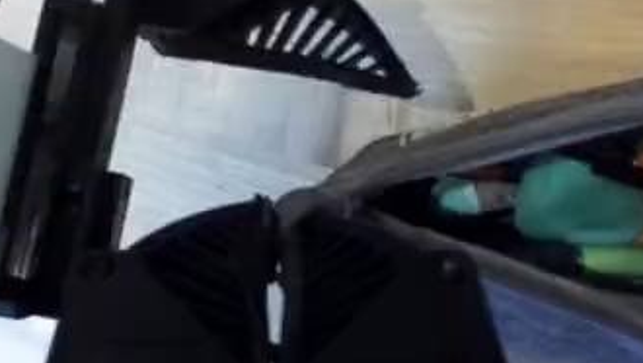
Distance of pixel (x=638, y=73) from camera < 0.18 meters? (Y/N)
N
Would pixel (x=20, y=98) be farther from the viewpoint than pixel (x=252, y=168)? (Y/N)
N
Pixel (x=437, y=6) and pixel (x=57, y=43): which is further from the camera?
pixel (x=437, y=6)
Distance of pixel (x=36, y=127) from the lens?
0.212 meters
